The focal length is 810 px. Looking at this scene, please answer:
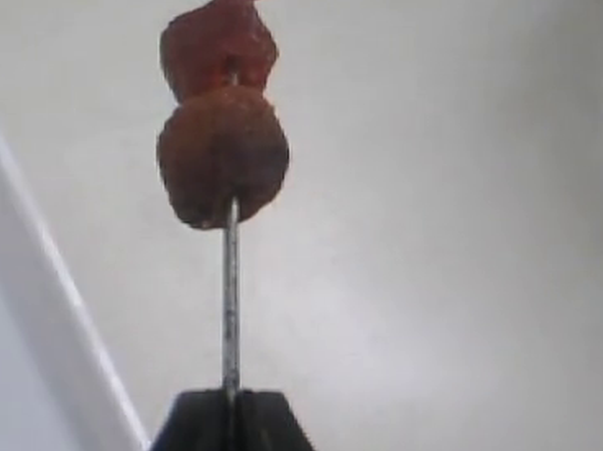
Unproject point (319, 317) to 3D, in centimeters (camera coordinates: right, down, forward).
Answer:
(0.7, 3.8, 33.4)

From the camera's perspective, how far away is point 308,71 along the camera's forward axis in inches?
15.51

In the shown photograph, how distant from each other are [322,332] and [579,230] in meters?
0.251

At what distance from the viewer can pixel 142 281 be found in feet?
0.919

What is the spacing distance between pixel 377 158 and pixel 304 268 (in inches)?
3.58

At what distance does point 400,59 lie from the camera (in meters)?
0.456

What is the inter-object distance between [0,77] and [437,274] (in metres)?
0.226

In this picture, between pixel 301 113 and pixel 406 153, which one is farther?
pixel 406 153

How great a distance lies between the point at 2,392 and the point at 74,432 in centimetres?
2.5

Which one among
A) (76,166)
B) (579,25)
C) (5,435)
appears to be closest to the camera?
(5,435)

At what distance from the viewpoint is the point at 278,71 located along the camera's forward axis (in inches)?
14.88

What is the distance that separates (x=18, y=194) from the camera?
25.0cm

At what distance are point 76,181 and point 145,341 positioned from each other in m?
0.061

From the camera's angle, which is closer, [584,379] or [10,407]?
[10,407]

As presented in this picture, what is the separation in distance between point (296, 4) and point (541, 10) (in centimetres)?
27.5

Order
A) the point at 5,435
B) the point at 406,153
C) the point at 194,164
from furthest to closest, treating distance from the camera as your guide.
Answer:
the point at 406,153 → the point at 5,435 → the point at 194,164

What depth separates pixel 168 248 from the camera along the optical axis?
0.963 feet

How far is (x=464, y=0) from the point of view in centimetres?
53.7

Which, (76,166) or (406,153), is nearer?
(76,166)

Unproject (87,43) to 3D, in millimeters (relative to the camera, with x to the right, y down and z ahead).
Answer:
(-82, -70, 305)

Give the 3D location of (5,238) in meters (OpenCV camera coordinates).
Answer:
(-0.092, 0.004, 0.246)

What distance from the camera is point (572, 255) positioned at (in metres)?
0.502

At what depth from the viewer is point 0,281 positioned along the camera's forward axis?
0.792ft
